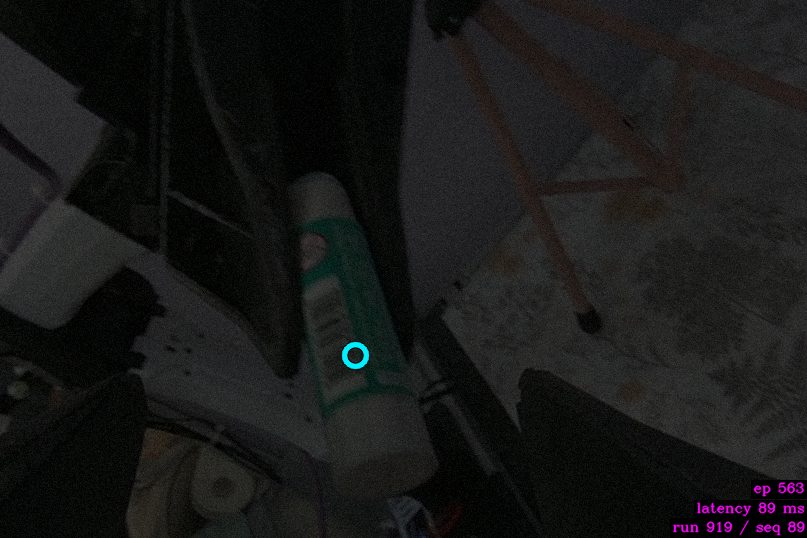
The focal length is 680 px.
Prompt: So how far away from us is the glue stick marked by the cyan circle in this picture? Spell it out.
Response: thirteen centimetres

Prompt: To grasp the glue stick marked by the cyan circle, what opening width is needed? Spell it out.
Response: two centimetres

